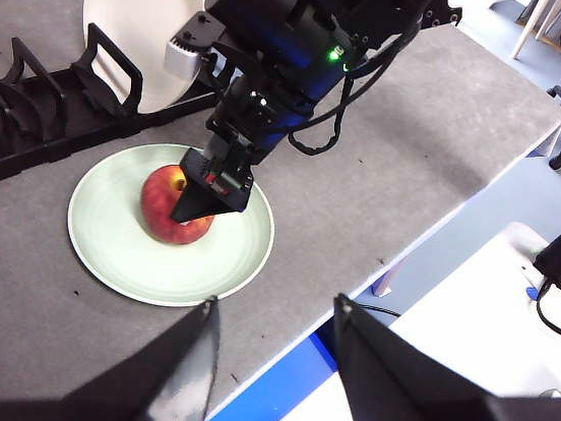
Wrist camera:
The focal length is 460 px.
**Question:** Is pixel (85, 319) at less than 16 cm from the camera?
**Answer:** No

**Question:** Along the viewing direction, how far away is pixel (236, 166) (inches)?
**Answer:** ~15.4 in

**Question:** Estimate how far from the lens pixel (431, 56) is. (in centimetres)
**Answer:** ~87.2 cm

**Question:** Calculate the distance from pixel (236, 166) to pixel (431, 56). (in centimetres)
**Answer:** ~62.9 cm

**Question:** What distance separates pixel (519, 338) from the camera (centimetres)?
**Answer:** ~51.0 cm

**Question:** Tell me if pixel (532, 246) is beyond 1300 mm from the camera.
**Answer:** No

